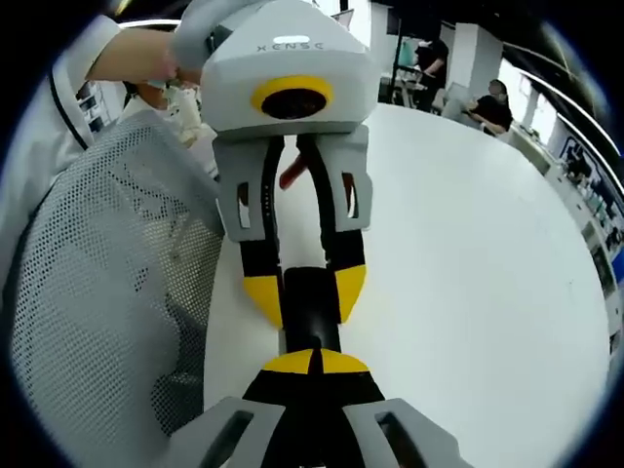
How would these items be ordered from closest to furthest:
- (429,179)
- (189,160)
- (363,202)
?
(363,202) → (189,160) → (429,179)

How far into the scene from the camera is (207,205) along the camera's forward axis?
21.4 centimetres

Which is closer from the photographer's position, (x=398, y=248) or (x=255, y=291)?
(x=255, y=291)

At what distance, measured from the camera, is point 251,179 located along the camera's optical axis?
117mm

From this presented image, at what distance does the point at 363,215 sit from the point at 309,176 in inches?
6.34

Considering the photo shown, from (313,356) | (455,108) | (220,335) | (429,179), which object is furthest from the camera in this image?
(455,108)

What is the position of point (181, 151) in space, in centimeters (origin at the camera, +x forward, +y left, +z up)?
(17.6, 14.5, 10.7)

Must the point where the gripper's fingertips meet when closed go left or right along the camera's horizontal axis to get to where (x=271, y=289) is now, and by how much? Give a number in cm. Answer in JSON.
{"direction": "left", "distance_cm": 4.0}

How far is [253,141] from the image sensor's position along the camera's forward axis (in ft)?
0.353

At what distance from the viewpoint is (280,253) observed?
0.640ft

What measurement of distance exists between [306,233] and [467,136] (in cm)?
67.2

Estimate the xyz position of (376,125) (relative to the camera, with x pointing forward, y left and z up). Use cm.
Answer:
(39.5, -14.6, 28.3)

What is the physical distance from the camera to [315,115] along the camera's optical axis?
0.264 feet

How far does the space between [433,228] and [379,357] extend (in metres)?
0.161

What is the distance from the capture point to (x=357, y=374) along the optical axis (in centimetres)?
7.7

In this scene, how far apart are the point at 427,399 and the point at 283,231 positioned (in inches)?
8.29

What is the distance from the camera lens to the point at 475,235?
21.1 centimetres

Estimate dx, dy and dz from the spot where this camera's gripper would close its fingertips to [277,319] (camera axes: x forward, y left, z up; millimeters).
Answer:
(20, 38, 2)

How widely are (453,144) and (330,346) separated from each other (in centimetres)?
53.5

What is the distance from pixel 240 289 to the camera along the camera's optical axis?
17.3 cm

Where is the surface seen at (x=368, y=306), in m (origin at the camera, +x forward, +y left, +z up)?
(0.165, -0.047, -0.049)

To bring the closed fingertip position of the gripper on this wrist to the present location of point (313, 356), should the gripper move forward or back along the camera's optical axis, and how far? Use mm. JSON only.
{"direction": "back", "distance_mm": 24}

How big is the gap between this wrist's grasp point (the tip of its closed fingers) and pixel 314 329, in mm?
19

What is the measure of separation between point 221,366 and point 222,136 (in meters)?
0.163

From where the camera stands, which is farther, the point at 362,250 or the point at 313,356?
the point at 362,250

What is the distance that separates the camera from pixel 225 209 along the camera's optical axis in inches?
4.79

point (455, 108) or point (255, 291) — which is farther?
point (455, 108)
